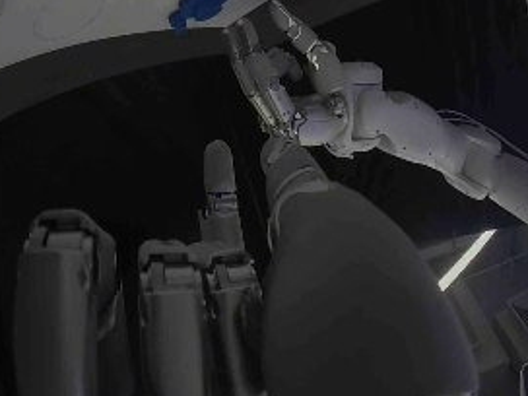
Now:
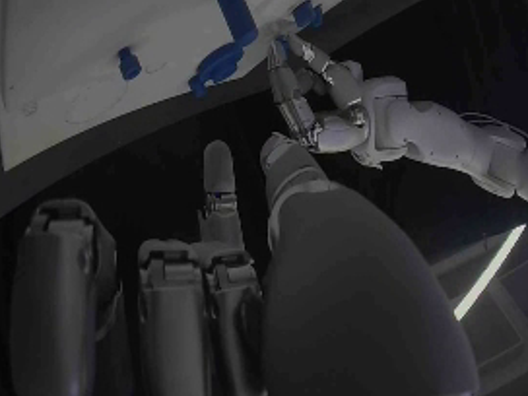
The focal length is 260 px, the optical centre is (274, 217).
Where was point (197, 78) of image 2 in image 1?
[178, 14]
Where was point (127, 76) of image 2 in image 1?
out of view
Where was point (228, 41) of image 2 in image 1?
out of view
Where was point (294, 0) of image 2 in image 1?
out of view
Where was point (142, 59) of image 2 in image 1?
out of view
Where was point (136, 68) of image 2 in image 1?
out of view
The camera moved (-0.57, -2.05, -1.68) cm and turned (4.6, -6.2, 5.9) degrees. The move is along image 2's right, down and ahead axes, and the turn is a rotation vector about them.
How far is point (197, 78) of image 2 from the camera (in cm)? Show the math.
Match in image 1: (178, 14)
Lens distortion: too large to triangulate
Depth by eye ≈ 30.8 cm
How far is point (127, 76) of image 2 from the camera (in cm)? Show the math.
Match in image 1: out of view, so can't triangulate
Depth by eye ≈ 14.7 cm
